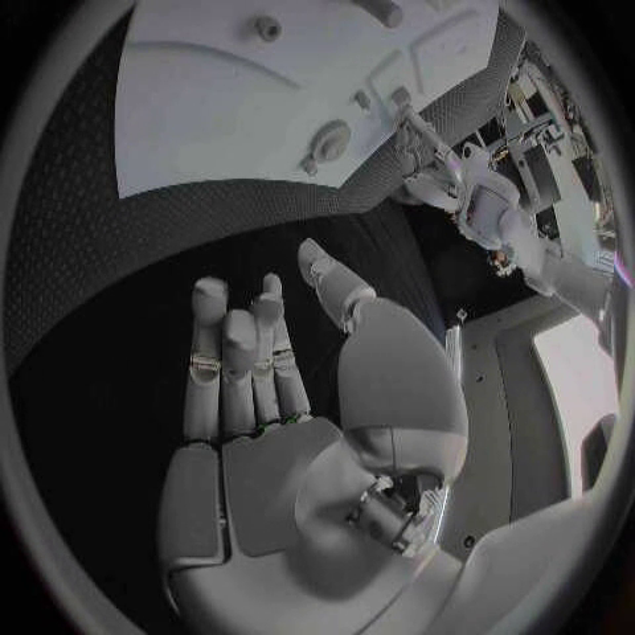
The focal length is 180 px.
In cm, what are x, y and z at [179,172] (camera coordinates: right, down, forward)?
(-12.4, -10.8, 11.6)

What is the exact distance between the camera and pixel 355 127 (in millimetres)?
199

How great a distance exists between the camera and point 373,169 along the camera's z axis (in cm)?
37.4

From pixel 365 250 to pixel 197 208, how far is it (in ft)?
4.36

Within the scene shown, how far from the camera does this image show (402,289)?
1.63 meters

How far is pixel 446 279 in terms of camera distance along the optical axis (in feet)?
7.33

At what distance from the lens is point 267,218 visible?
0.32 m

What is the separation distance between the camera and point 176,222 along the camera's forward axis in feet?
0.55

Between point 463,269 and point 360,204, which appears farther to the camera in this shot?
point 463,269

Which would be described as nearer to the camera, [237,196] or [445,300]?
[237,196]

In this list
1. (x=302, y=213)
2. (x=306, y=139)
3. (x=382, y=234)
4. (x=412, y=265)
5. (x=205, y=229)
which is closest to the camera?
(x=306, y=139)

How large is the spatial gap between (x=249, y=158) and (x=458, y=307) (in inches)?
123.69

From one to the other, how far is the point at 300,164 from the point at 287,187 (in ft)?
0.15

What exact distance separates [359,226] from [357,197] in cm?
91.2

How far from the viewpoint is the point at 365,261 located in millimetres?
1304

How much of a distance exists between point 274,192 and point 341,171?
0.15 meters

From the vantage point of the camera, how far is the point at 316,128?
172 millimetres

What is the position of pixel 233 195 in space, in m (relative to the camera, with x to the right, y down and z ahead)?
(-0.106, -0.130, 0.201)

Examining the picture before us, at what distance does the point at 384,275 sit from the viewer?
1.44 metres

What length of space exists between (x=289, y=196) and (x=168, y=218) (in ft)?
0.67

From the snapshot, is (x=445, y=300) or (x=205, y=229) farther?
(x=445, y=300)

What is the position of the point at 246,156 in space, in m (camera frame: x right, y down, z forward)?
(-0.073, -0.141, 0.157)

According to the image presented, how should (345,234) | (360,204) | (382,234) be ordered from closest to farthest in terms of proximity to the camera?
(360,204)
(345,234)
(382,234)
